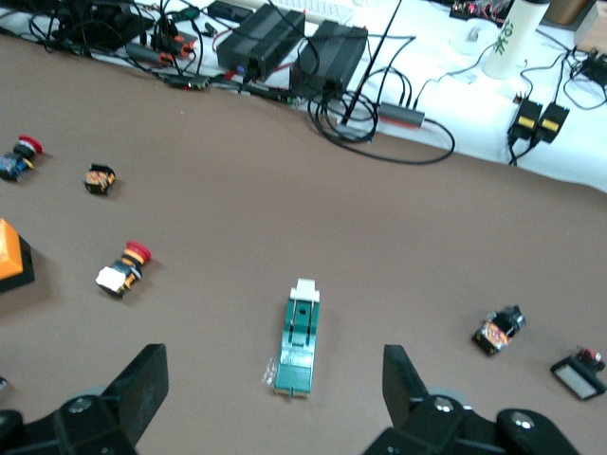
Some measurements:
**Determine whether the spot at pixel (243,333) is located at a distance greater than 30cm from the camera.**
Yes

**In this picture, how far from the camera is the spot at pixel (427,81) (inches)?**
About 34.9in

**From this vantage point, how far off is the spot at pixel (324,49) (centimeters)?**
About 83.5cm

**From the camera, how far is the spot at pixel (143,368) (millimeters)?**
About 129mm

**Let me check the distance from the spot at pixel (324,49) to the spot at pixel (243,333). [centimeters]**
About 66.0cm

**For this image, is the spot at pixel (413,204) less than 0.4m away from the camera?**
No

